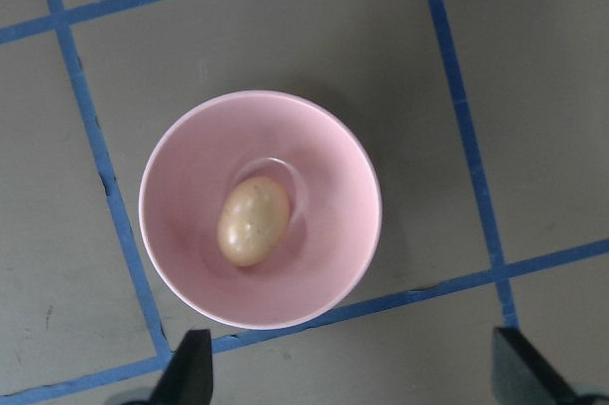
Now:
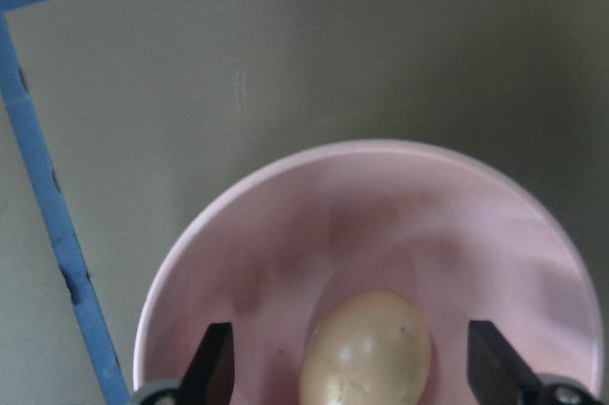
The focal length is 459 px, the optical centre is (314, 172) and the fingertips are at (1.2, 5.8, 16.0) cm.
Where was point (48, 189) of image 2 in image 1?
[93, 127]
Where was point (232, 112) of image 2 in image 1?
[200, 83]
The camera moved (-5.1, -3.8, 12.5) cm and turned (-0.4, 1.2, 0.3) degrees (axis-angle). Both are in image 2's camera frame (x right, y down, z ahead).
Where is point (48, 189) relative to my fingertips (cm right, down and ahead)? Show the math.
Same point in image 1: (93, 127)
Lens distortion: small
Without the rotation = (93, 127) rotated by (0.4, -1.2, -0.3) degrees = (81, 124)
Parallax in y = 124 − 189 = -65 px
Pixels from centre = 124 − 172 = -48 px
Depth = (focal length × move down − pixels from centre × move ahead) / parallax = (459 × (-3.8) − (-48) × 12.5) / (-65) = (-1744.2 − (-600)) / (-65) = -1144.2 / (-65) = 17.6 cm
Right of the camera = (x − centre x) × depth / focal length = (48 − 314) × 17.6 / 459 = -10.2 cm
Down from the camera = (y − centre y) × depth / focal length = (189 − 172) × 17.6 / 459 = 0.7 cm
From the fingertips = (right, down, depth) − fingertips = (-10.2, 0.7, 17.6) − (1.2, 5.8, 16.0) = (-11.4, -5.1, 1.6) cm
Between the fingers? no
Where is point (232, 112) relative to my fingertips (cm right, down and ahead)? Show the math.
Same point in image 1: (200, 83)
Lens distortion: small
Without the rotation = (200, 83) rotated by (0.4, -1.2, -0.3) degrees = (189, 80)
Parallax in x = 189 − 232 = -43 px
Pixels from centre = 189 − 314 = -125 px
Depth = (focal length × move right − pixels from centre × move ahead) / parallax = (459 × (-5.1) − (-125) × 12.5) / (-43) = (-2340.9 − (-1562.5)) / (-43) = -778.4 / (-43) = 18.1 cm
Right of the camera = (x − centre x) × depth / focal length = (232 − 314) × 18.1 / 459 = -3.2 cm
Down from the camera = (y − centre y) × depth / focal length = (112 − 172) × 18.1 / 459 = -2.4 cm
From the fingertips = (right, down, depth) − fingertips = (-3.2, -2.4, 18.1) − (1.2, 5.8, 16.0) = (-4.4, -8.2, 2.1) cm
Between the fingers? no
